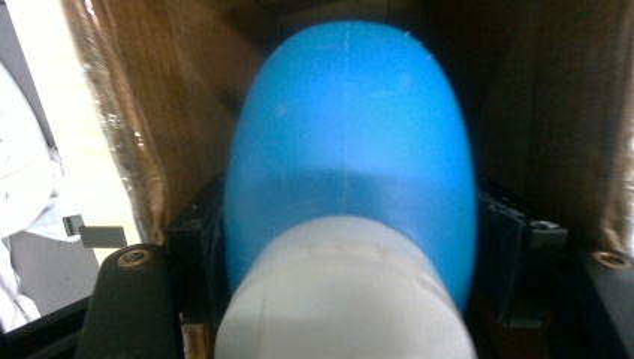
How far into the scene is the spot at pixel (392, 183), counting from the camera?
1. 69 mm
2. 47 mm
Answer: 1
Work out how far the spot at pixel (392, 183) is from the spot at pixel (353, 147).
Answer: 11 mm
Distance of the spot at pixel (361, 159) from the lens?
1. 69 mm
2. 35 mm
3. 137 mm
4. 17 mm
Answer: 1
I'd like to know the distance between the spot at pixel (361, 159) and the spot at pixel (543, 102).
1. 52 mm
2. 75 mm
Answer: 1
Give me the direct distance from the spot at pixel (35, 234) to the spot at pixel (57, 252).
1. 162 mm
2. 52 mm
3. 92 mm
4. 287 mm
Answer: 3
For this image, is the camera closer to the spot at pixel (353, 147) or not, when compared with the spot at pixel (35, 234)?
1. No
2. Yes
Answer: 2
